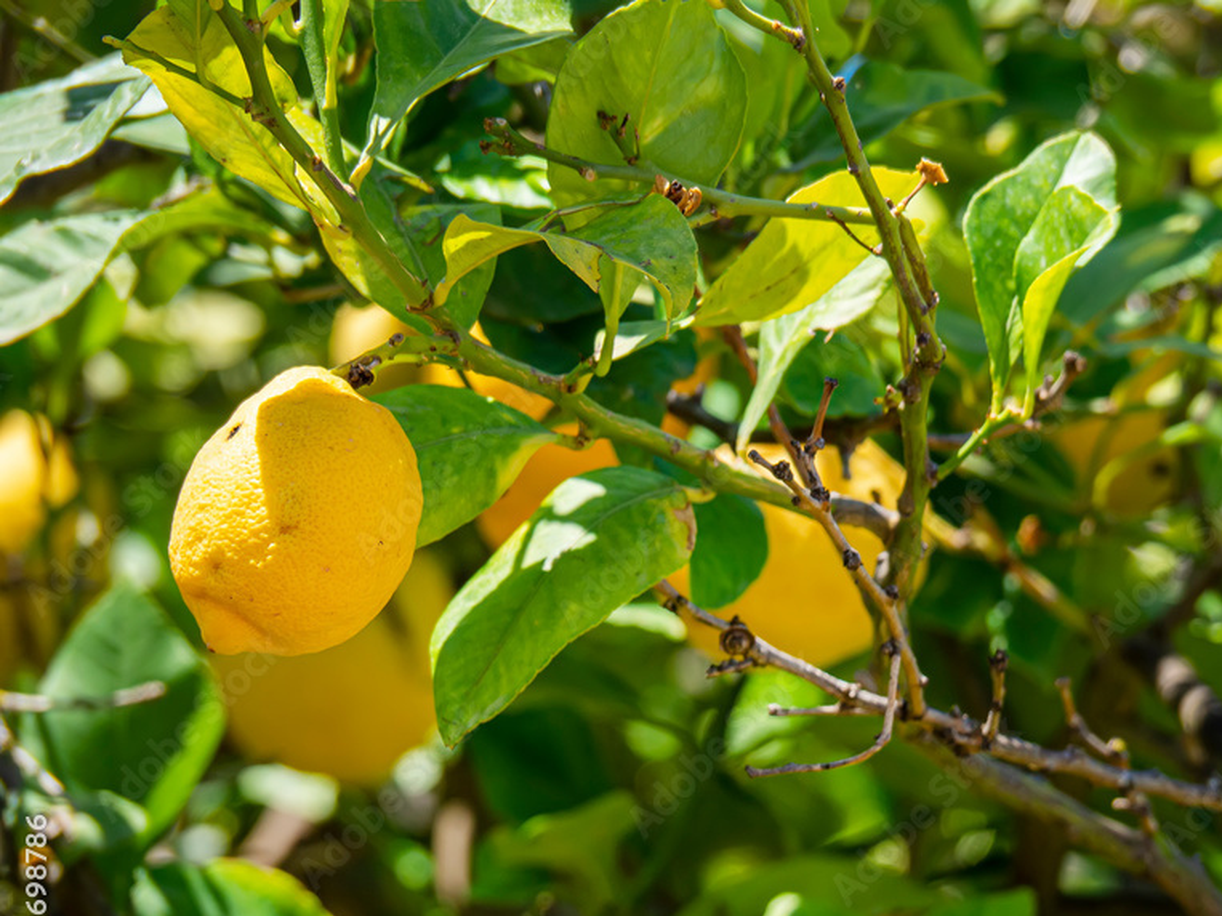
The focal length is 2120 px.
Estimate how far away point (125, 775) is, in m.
0.836
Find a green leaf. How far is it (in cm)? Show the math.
Pixel: (554, 586)
Edges: (436, 702), (670, 481)
Size in pixels = sqrt((670 - 436)^2 + (702 - 481)^2) = 322 px
Real size: about 8.5 cm
Distance from the camera = focal length * real size / size in pixels = 2120 * 8.5 / 322 = 56.0 cm
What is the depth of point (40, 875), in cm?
79.1
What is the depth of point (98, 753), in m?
0.835
